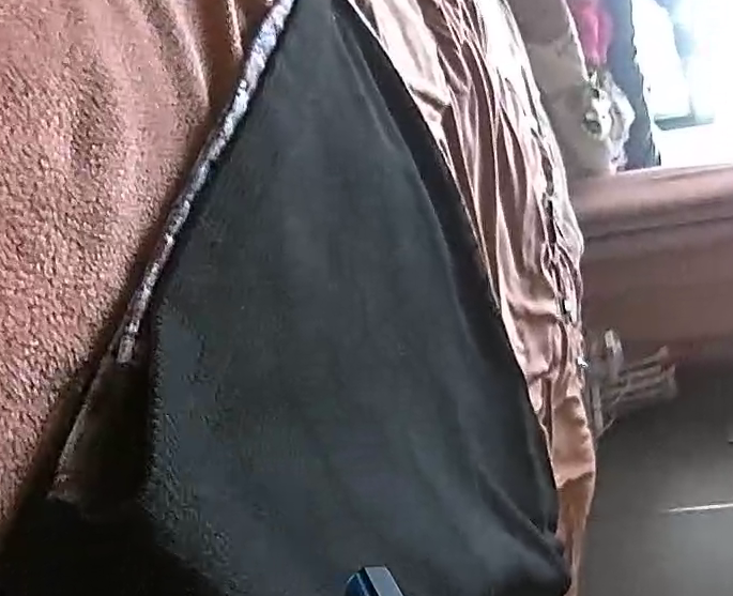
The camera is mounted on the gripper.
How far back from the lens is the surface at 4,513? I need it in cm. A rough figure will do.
9
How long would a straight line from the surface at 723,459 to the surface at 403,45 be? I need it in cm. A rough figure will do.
191
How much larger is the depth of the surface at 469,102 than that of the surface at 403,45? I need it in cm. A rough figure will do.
13
